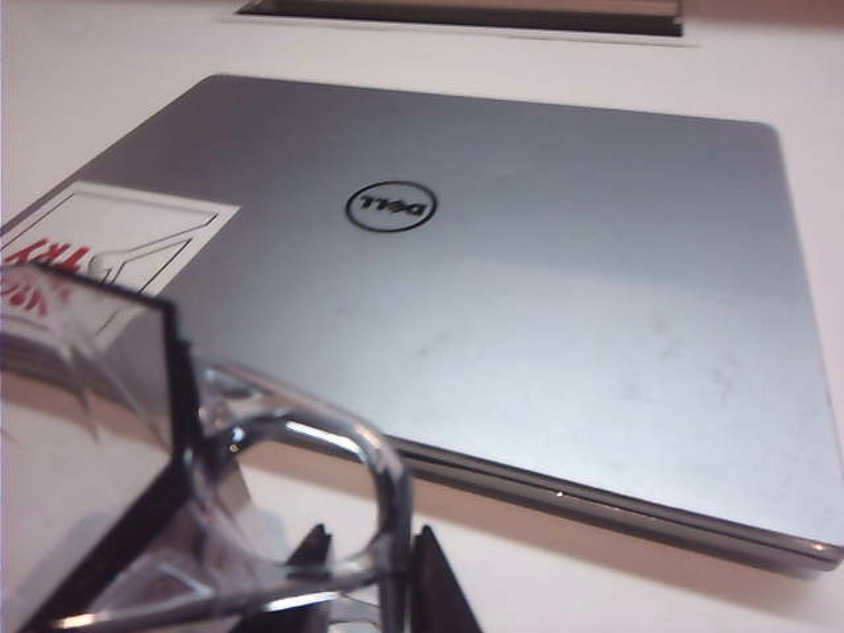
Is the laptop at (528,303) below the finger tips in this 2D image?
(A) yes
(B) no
(B)
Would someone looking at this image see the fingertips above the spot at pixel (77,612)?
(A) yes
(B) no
(A)
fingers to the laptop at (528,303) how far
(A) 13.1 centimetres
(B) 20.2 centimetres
(A)
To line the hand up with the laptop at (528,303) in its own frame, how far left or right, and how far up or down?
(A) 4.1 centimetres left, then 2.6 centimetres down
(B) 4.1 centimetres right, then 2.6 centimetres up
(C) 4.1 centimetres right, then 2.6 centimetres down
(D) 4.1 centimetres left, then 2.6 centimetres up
(C)
